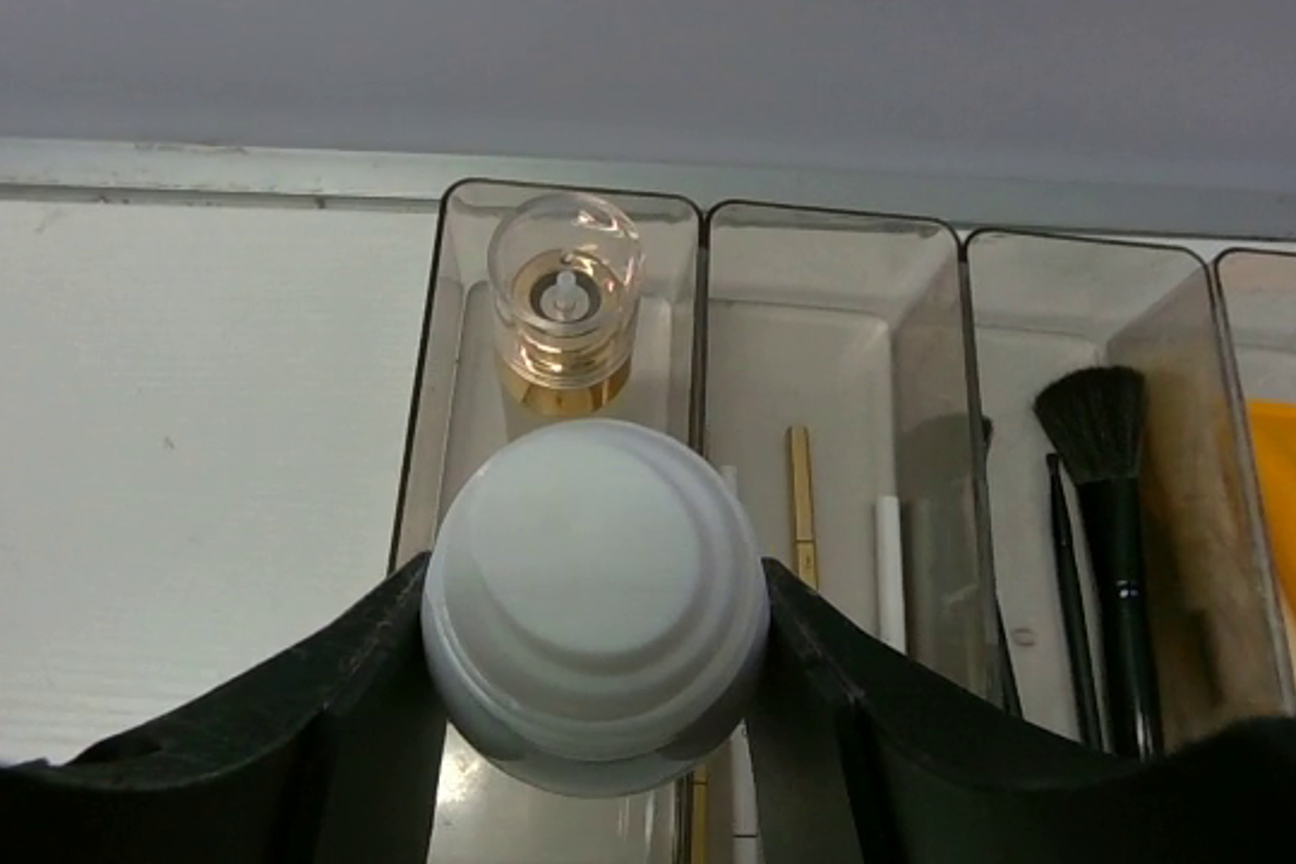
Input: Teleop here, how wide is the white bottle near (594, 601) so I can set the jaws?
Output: 0.037 m
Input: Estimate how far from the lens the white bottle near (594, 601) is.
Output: 0.090 m
